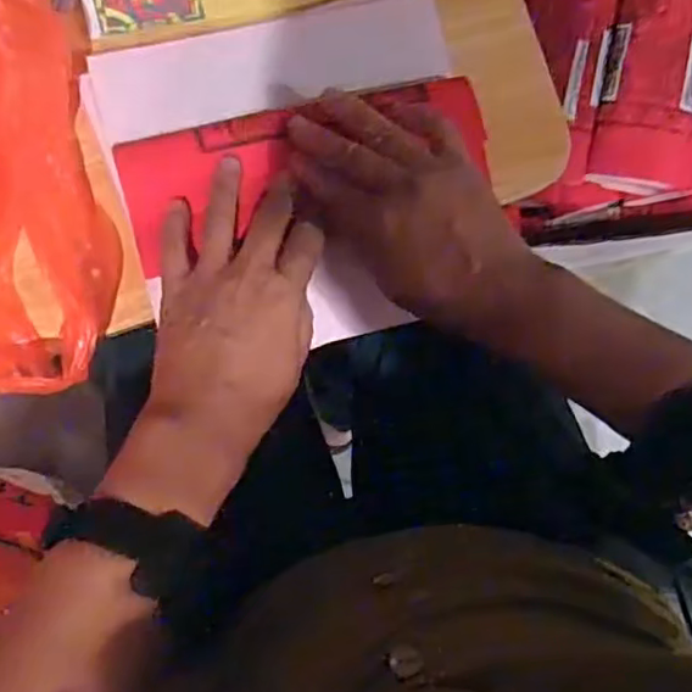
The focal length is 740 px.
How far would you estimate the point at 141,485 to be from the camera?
32.5 centimetres

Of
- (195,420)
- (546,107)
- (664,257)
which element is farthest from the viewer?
(664,257)

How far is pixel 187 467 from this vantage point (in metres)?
0.337

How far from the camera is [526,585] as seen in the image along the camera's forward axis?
12.99 inches

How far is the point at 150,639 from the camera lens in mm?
300

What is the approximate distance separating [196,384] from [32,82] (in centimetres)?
18.4

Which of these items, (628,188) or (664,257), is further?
(664,257)

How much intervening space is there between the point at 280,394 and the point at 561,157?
0.859 feet

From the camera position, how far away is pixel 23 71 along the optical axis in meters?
0.385

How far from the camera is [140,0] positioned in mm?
461

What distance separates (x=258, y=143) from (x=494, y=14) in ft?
0.628

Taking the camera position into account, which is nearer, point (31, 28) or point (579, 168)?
point (31, 28)

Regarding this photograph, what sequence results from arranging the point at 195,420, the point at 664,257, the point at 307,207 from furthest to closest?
the point at 664,257 → the point at 307,207 → the point at 195,420

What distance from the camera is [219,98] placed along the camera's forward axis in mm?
456

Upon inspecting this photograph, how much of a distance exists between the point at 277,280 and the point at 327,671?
0.642 ft

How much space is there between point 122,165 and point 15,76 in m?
0.068

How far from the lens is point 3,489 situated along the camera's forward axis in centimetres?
64.8

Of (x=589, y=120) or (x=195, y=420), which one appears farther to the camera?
(x=589, y=120)

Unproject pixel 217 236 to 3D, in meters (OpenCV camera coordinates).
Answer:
(-0.070, -0.059, 0.404)

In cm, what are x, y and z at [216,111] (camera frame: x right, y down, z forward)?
(-7.9, -14.2, 45.5)

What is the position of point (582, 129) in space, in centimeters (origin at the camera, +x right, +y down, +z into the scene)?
(21.9, -19.9, 70.1)

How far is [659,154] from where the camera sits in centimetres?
69.2

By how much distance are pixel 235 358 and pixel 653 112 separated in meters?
0.511
